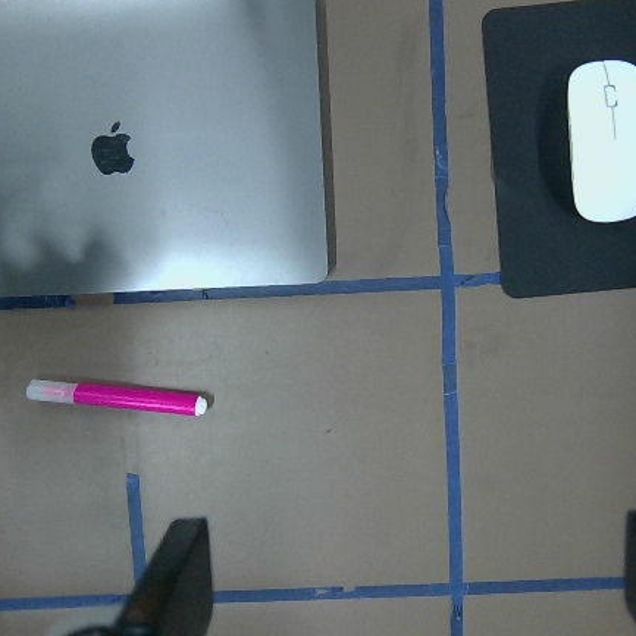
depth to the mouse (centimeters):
47
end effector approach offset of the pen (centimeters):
33
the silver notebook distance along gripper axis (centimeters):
34
